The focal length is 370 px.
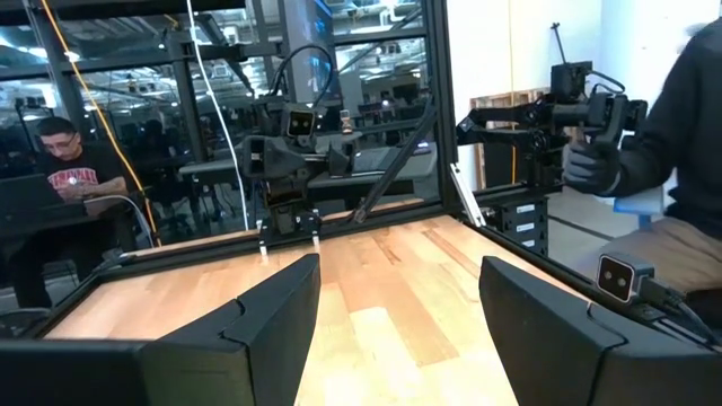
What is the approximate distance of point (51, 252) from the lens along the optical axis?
2.015m

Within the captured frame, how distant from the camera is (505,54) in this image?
3222mm

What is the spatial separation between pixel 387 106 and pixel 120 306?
10.318 ft

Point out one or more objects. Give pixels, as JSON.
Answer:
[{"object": "person", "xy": [677, 146]}]

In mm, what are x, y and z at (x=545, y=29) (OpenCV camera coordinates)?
(1612, -1577, 3221)

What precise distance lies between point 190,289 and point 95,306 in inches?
6.25

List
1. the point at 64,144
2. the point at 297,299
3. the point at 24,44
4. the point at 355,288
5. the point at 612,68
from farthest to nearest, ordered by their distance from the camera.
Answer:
1. the point at 612,68
2. the point at 24,44
3. the point at 64,144
4. the point at 355,288
5. the point at 297,299

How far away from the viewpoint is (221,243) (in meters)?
0.800

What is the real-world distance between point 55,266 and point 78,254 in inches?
5.84

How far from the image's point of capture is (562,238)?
279.9 centimetres

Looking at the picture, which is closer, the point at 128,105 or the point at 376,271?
the point at 376,271

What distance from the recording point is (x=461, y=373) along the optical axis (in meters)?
0.357

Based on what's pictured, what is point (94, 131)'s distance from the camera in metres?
2.663

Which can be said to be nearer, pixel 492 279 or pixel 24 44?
pixel 492 279

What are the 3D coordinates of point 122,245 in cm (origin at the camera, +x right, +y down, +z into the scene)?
(-138.1, 21.8, 206.7)

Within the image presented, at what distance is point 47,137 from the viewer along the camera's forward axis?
1920mm

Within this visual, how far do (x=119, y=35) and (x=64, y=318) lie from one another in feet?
10.934

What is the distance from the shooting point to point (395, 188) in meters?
1.035
